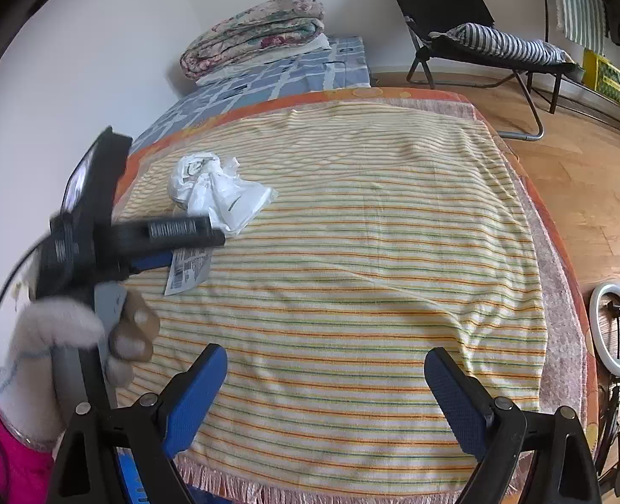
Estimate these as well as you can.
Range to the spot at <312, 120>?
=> Roughly 36.7cm.
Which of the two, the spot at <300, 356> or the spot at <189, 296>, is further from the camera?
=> The spot at <189, 296> is the farther one.
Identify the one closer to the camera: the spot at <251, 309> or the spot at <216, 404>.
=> The spot at <216, 404>, it seems.
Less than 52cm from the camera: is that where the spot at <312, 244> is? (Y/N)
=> Y.
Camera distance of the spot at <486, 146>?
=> 26.3cm.
